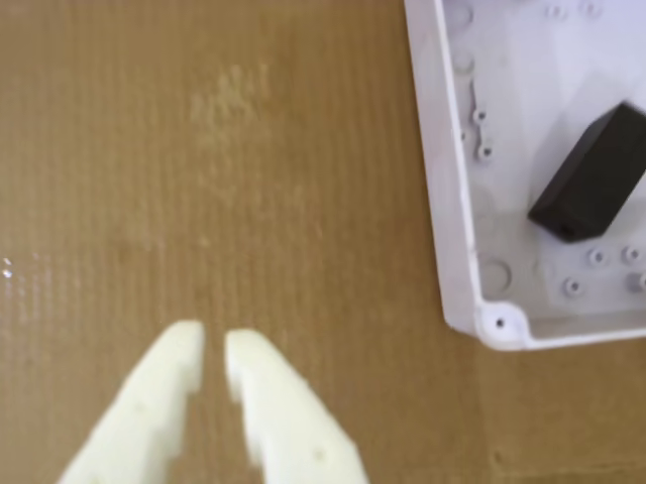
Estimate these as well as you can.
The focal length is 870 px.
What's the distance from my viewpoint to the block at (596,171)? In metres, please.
0.198
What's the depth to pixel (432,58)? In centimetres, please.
19.1
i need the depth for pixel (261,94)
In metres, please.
0.217
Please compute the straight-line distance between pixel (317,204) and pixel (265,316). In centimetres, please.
3.0
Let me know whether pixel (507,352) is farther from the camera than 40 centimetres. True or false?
false
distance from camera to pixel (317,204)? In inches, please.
8.3
